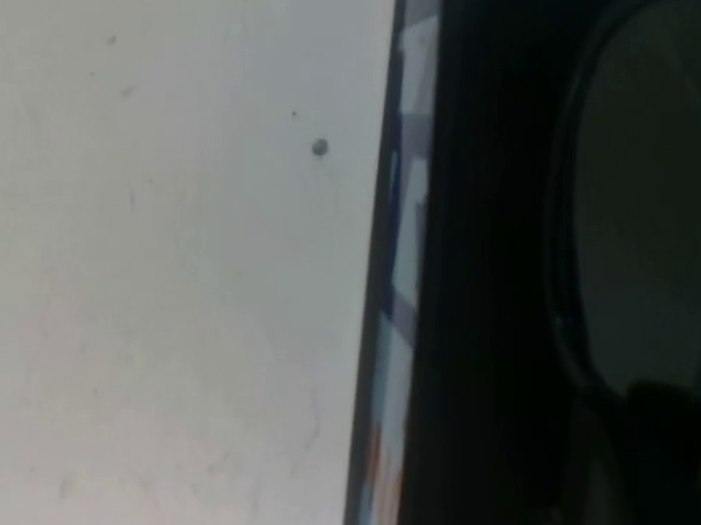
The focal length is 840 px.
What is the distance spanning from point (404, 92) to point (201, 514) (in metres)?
0.10

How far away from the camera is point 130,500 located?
0.590ft

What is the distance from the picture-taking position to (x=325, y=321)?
180mm

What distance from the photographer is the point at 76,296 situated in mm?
171

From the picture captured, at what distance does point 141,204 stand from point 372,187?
0.05 m

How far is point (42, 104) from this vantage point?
0.16 metres

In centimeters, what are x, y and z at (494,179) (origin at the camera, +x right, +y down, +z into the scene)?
(2.8, -1.6, 16.6)

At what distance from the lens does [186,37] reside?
16.6 centimetres

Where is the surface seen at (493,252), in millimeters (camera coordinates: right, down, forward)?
(28, -2, 168)

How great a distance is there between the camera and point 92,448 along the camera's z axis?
0.18 metres

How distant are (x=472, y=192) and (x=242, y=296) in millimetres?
52

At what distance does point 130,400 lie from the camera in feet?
0.58

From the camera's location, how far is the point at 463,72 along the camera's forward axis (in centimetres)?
16.3

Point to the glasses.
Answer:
[666, 186]

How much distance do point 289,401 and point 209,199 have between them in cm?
4.7
